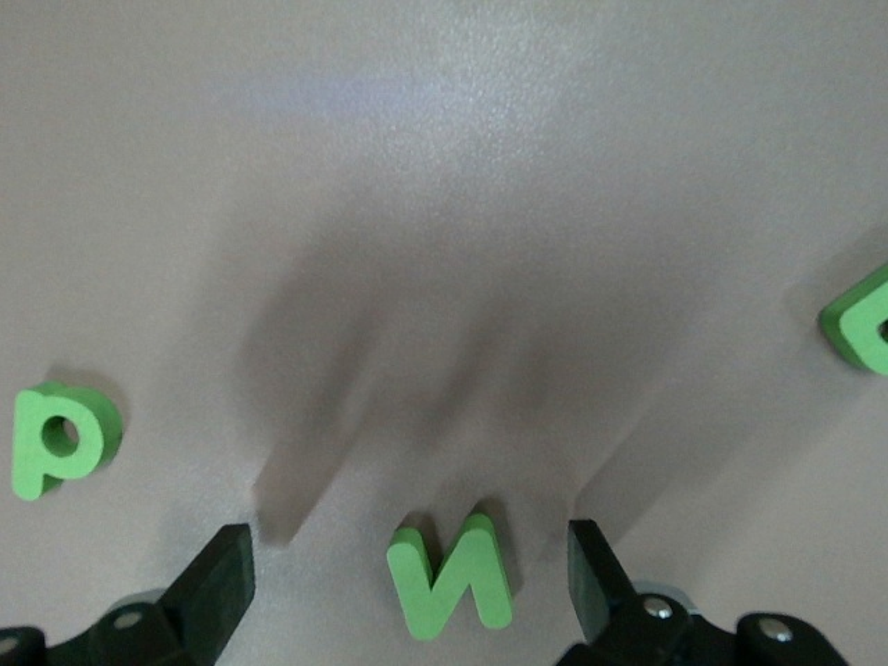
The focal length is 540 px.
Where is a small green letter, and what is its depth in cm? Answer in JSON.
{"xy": [473, 565], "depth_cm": 14.3}
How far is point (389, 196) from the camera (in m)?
0.13
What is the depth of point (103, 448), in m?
0.14
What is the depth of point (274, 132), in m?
0.13
